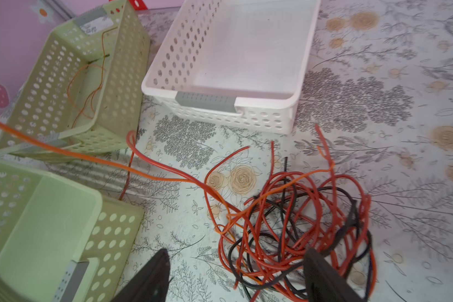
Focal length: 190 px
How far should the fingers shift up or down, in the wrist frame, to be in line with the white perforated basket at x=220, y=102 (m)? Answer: up: 0.043 meters
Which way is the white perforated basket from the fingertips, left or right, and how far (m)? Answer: left: 0.014 meters
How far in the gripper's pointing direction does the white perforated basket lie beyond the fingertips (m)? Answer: 0.146 meters
